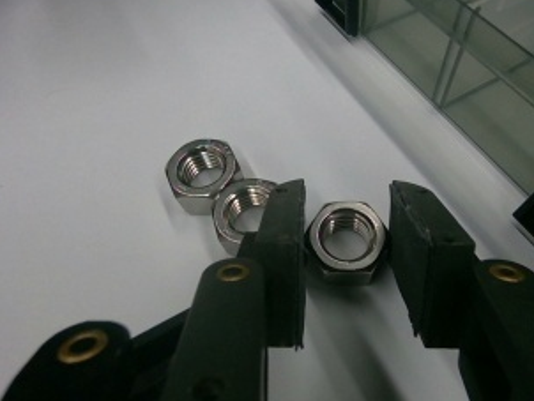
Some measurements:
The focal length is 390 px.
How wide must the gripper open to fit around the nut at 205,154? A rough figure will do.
2 cm.
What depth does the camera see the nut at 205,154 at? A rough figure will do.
12 cm.
